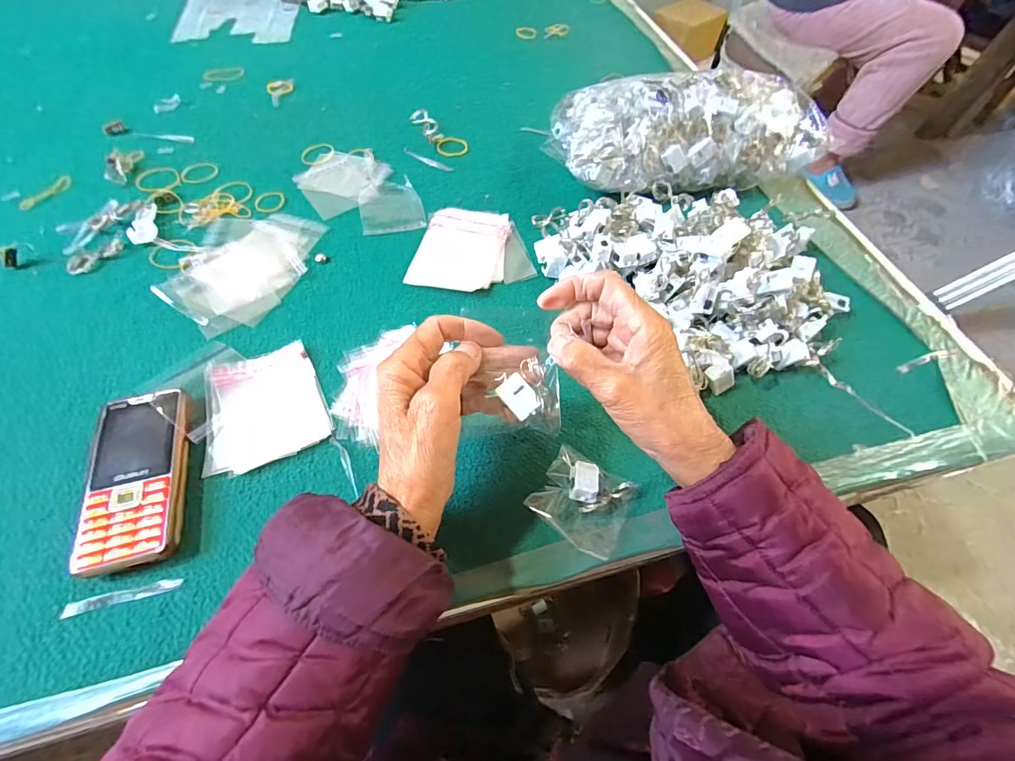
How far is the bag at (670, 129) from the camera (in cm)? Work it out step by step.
Edges: (544, 144), (827, 125)
Physical span across the view ~ 32.0 cm
Apparent span = sqrt((827 - 544)**2 + (144 - 125)**2) = 284 px
Focal length ~ 430 px
Depth = focal length * physical span / apparent span = 430 * 32.0 / 284 = 48.5 cm
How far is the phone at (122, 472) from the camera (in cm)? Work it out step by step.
Edges: (158, 391), (120, 572)
Physical span across the view ~ 13.1 cm
Apparent span = sqrt((158 - 120)**2 + (572 - 391)**2) = 185 px
Depth = focal length * physical span / apparent span = 430 * 13.1 / 185 = 30.4 cm
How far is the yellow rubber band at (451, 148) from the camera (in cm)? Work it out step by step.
Edges: (434, 147), (469, 147)
Physical span across the view ~ 4.3 cm
Apparent span = 469 - 434 = 35 px
Depth = focal length * physical span / apparent span = 430 * 4.3 / 35 = 52.8 cm
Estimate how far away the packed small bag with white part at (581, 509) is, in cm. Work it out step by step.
Edges: (528, 495), (617, 546)
Physical span across the view ~ 7.4 cm
Apparent span = sqrt((617 - 528)**2 + (546 - 495)**2) = 103 px
Depth = focal length * physical span / apparent span = 430 * 7.4 / 103 = 30.9 cm
